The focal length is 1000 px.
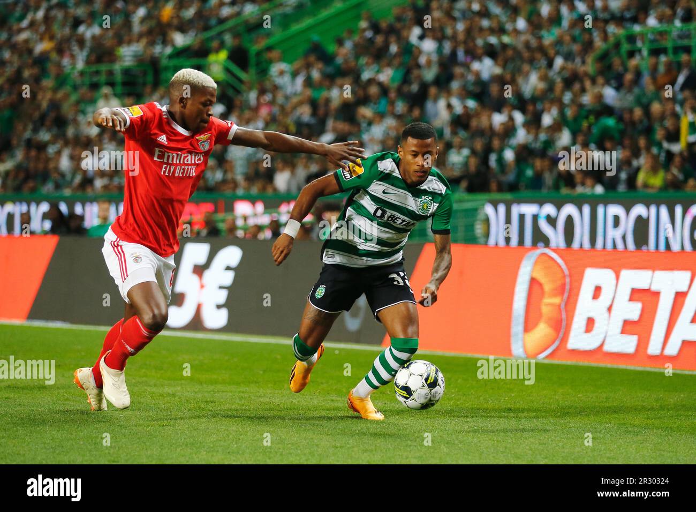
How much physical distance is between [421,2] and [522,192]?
25.5ft

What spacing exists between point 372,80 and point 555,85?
457 centimetres

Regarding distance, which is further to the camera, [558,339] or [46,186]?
[46,186]

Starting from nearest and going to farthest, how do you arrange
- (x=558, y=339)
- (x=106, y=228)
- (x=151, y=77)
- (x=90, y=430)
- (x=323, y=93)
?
1. (x=90, y=430)
2. (x=558, y=339)
3. (x=106, y=228)
4. (x=323, y=93)
5. (x=151, y=77)

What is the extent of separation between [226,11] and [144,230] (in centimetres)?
2172

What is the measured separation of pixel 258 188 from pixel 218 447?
1423 cm

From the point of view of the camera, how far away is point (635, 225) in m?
15.5

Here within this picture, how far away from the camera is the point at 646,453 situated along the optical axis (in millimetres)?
6805

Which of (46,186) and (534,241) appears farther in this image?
(46,186)

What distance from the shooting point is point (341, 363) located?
12141 mm

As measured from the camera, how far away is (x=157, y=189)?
7.73 metres

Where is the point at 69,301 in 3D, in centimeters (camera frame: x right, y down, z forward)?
(-452, 73, 1617)

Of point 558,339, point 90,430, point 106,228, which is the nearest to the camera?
point 90,430

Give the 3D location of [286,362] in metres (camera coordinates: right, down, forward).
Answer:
(-0.76, 1.30, 12.16)

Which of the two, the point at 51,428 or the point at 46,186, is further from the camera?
the point at 46,186

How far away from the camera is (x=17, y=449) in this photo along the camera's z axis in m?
6.52

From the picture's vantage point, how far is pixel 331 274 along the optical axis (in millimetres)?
8375

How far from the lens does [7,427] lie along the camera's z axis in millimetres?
7395

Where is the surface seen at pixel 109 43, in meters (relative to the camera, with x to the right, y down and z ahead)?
(-6.94, -6.17, 28.95)

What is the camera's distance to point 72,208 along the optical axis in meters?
22.0

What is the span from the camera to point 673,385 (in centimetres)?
1036

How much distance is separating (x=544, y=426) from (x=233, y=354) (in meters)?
5.81

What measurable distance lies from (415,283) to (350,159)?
5.93 meters
